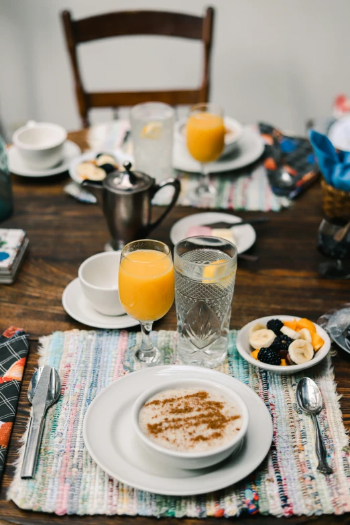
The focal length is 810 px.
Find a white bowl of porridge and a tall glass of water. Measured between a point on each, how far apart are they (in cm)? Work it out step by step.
White bowl of porridge: at (190, 422), depth ≈ 94.3 cm
Tall glass of water: at (203, 298), depth ≈ 109.3 cm
Difference across the image ≈ 13.9 cm
Depth difference = 109.3 - 94.3 = 15.0 cm
Straight-line distance = √(difference across the image² + depth difference²) = √(13.9² + 15.0²) = 20.5 cm
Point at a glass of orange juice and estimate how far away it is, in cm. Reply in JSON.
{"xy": [145, 295], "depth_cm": 104.5}
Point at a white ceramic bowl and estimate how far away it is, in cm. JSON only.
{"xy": [190, 456], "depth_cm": 88.9}
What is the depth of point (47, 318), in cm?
119.2
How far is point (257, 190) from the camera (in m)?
1.56
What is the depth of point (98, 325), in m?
1.16
